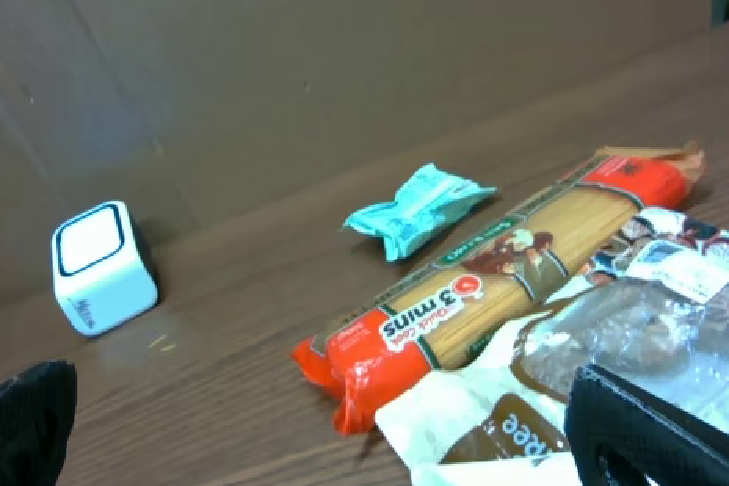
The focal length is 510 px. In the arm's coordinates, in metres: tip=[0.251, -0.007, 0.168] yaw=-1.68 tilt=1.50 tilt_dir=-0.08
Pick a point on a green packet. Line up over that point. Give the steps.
Green packet: at (439, 196)
Where the gripper would land: below the image
Gap right in the image ~ 0.049 m
Gap up in the image ~ 0.336 m
Image right, in the arm's axes = (cos(yaw), sin(yaw)) = (cos(-1.68), sin(-1.68)) = (-0.109, -0.994)
Image up, in the arm's axes = (-sin(yaw), cos(yaw)) = (0.994, -0.109)
Move = gap right * image right + gap up * image up = 0.049 * (-0.109, -0.994) + 0.336 * (0.994, -0.109) = (0.329, -0.085) m
Target = tip + move = (0.251, -0.007) + (0.329, -0.085) = (0.580, -0.092) m
Distance to move = sqrt(0.329**2 + (-0.085)**2) = 0.340 m
Lined up before the move (within 0.02 m)? 0.340 >= 0.02, so no
